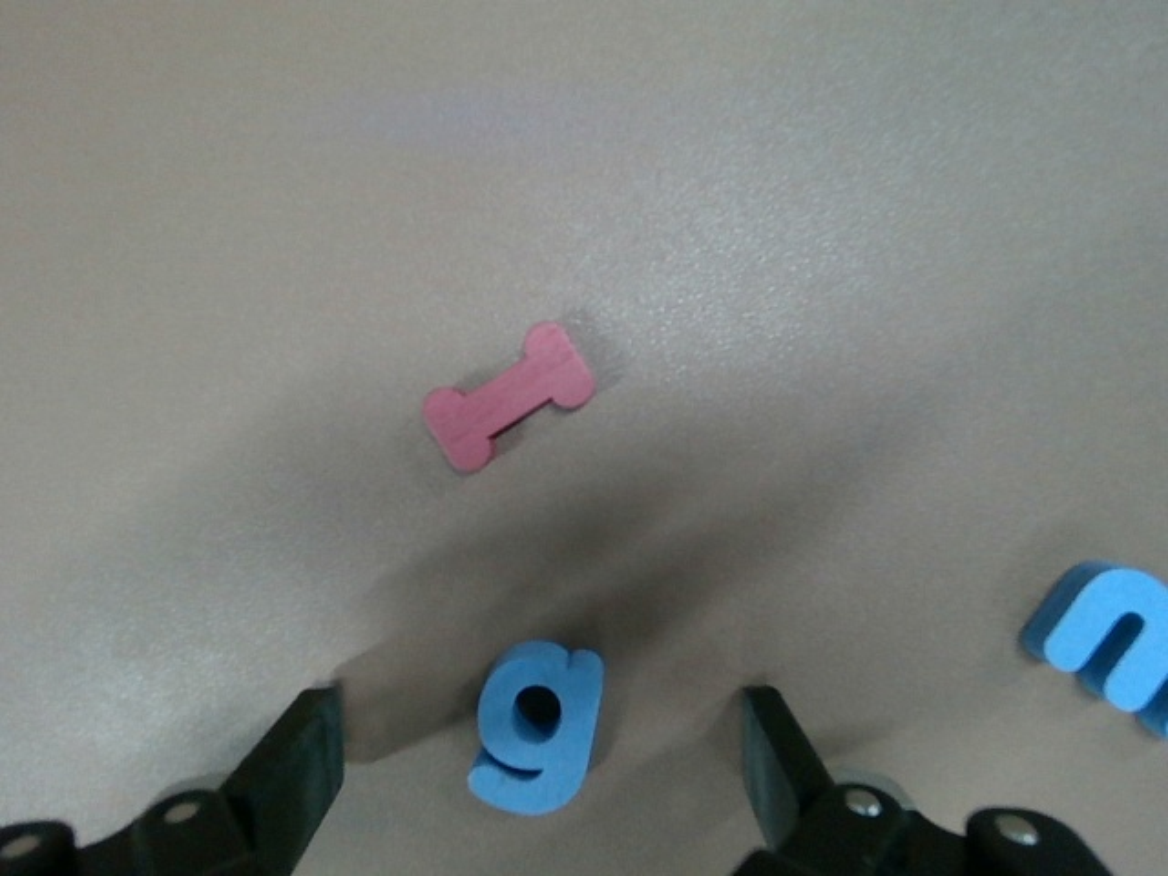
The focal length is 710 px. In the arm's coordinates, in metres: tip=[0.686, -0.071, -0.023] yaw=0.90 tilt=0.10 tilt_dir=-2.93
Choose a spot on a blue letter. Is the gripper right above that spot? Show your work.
Blue letter: pixel (541, 692)
Where the gripper would land: (541, 697)
Error right in the picture ≈ 0.002 m
Error up in the picture ≈ 0.008 m
Picture right, in the arm's axes = (cos(yaw), sin(yaw)) = (cos(0.90), sin(0.90)) = (0.622, 0.783)
Picture up, in the arm's axes = (-sin(yaw), cos(yaw)) = (-0.783, 0.622)
Move = error right × picture right + error up × picture up = 0.002 × (0.622, 0.783) + 0.008 × (-0.783, 0.622) = (-0.005, 0.007) m
New position = tip + move = (0.686, -0.071) + (-0.005, 0.007) = (0.681, -0.064) m
Distance to move = √((-0.005)² + 0.007²) = 0.009 m
Lined up (within 0.02 m)? 0.009 < 0.02, so yes
